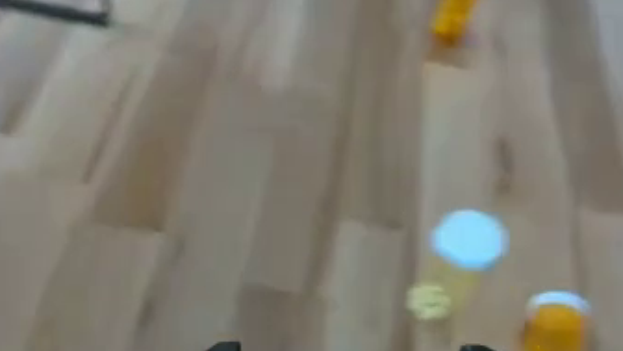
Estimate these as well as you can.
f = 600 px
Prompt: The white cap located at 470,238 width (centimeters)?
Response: 3.1 cm.

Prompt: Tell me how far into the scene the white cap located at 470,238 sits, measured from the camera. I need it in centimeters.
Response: 25.1 cm.

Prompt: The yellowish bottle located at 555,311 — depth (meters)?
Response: 0.287 m.

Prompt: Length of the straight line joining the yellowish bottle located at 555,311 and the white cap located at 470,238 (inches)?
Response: 2.8 in.

